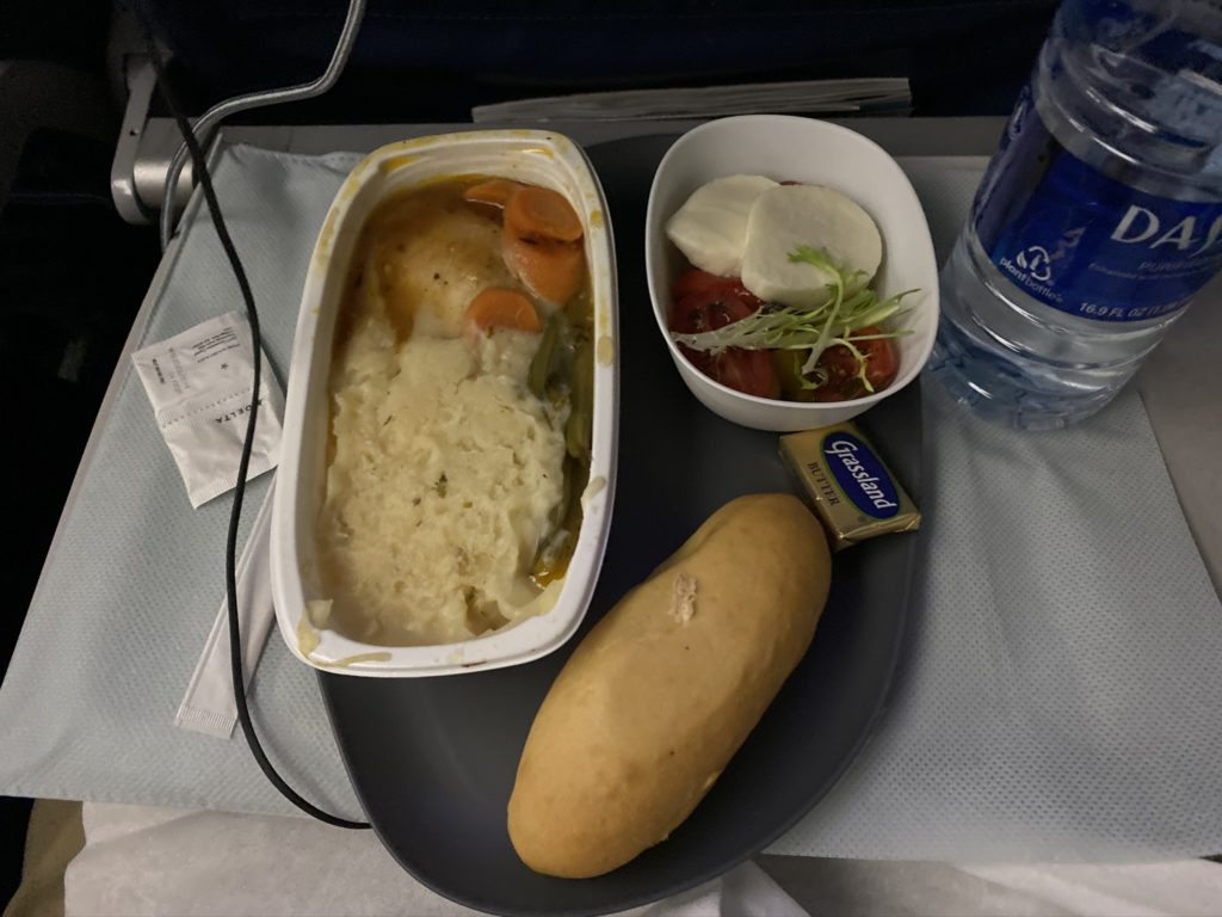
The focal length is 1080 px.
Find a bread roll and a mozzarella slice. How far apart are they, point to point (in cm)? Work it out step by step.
Bread roll: at (670, 689), depth ~ 28.4 cm
Mozzarella slice: at (807, 229), depth ~ 34.9 cm
Gap across the image ~ 14.2 cm
Depth gap = 34.9 - 28.4 = 6.5 cm
Total distance = sqrt(gap across the image**2 + depth gap**2) = sqrt(14.2**2 + 6.5**2) = 15.6 cm
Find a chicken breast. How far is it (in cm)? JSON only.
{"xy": [433, 263], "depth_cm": 35.3}
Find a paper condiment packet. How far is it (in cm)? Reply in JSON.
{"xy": [210, 402], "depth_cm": 36.7}
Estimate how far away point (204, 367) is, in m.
0.373
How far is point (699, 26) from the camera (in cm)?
39.4
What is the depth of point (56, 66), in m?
0.432
